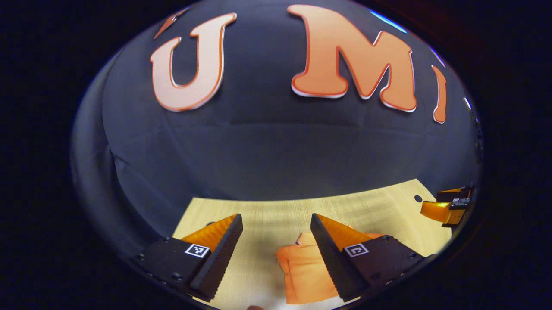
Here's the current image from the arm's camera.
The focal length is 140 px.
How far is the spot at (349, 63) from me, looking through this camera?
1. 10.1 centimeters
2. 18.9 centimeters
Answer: 2.
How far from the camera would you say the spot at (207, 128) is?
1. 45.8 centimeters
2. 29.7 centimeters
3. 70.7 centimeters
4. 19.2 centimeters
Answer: 2.
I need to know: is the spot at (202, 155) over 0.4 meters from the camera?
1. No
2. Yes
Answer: 1.
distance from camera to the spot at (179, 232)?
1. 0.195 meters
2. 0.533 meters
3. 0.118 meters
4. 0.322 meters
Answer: 4.
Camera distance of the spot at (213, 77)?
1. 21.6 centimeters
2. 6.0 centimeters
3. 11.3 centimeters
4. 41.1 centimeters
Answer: 1.
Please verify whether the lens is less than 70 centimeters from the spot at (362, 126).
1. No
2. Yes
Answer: 2.
